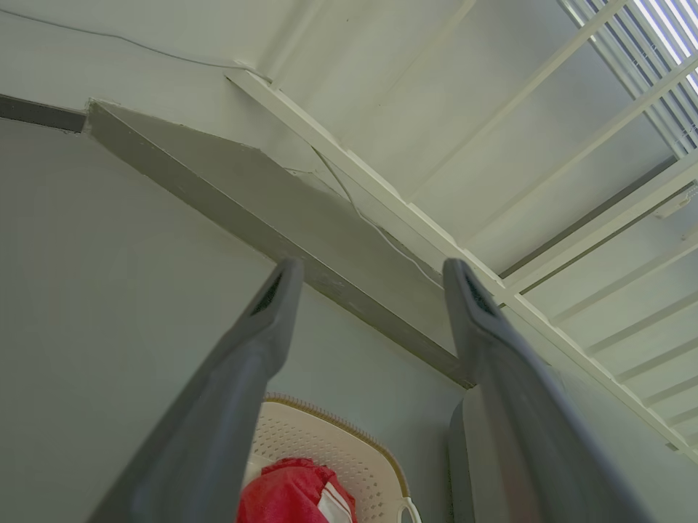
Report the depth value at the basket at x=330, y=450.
548 mm
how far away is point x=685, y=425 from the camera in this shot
1174 mm
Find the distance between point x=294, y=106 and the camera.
751 mm
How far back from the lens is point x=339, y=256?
866 mm
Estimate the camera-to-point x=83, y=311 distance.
503 mm
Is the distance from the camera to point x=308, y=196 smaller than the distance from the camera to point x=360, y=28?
Nope
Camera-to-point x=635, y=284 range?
937 mm
